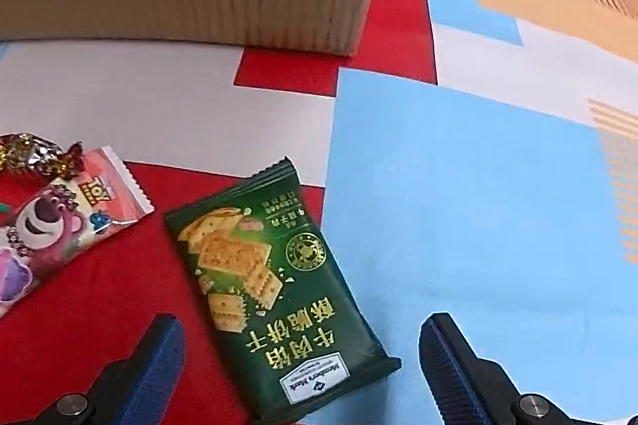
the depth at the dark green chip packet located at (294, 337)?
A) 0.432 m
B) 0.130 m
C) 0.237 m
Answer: B
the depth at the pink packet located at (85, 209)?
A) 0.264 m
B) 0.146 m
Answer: B
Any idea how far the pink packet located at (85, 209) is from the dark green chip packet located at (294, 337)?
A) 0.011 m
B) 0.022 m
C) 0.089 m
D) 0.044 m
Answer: C
